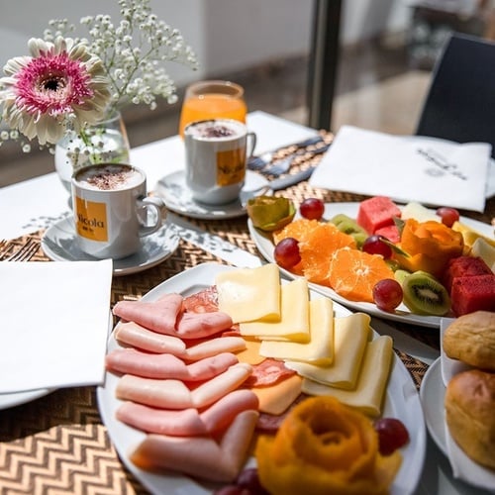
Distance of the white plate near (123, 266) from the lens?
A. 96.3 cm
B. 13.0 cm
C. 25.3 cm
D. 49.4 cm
A
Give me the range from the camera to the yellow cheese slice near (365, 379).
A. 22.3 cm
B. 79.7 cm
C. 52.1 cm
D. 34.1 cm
B
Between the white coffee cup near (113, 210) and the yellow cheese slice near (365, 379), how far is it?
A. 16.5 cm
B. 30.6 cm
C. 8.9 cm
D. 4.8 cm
B
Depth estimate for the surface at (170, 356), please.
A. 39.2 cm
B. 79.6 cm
B
